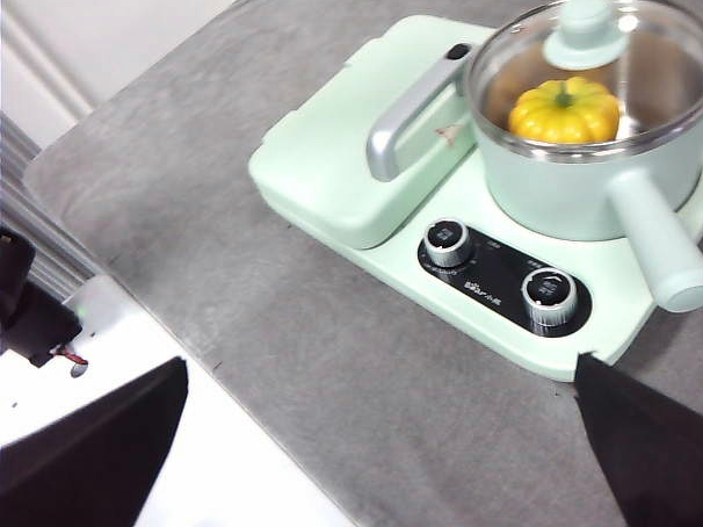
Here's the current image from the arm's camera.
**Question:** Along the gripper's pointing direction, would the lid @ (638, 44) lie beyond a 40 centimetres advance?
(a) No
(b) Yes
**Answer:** a

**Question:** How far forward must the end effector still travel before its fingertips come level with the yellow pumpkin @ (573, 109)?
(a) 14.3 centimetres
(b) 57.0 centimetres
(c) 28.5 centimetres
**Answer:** c

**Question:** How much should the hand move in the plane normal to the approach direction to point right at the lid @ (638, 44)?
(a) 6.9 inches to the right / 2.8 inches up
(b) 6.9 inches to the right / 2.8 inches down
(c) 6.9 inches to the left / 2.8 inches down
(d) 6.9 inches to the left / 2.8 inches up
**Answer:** a

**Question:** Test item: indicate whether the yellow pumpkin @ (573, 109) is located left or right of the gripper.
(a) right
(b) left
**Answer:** a

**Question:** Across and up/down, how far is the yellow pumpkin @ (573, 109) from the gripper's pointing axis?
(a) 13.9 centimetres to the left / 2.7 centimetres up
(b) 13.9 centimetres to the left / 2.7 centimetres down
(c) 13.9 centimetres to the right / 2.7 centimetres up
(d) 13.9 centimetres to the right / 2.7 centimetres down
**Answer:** c

